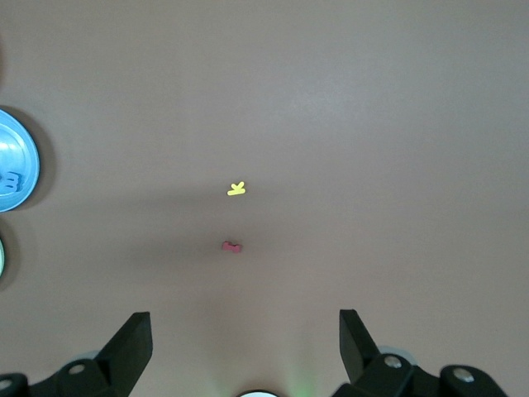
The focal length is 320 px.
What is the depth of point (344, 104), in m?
0.577
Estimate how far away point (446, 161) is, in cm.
59.5
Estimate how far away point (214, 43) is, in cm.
55.9
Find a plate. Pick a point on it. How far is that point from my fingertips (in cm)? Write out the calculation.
Where the fingertips would meet: at (245, 316), depth ≈ 16.4 cm
Plate: at (19, 155), depth ≈ 59.2 cm
Ahead = object depth - fingertip depth = 59.2 - 16.4 = 42.8 cm
Right of the fingertips ≈ -45.1 cm
Down from the fingertips ≈ -14.3 cm
Total distance = √(ahead² + right² + down²) = √(42.8² + (-45.1)² + (-14.3)²) = 63.8 cm
